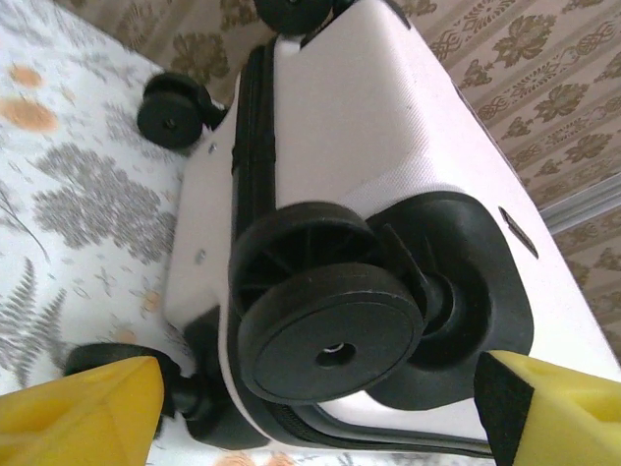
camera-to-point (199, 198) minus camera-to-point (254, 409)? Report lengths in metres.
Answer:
Measured from the camera, point (199, 198) sits behind point (254, 409) by 0.124 m.
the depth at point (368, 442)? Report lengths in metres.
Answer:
In this image, the depth of point (368, 442) is roughly 0.191 m.
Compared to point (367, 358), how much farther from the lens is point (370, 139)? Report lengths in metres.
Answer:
Behind point (367, 358), at a greater camera distance, sits point (370, 139), by 0.046 m.
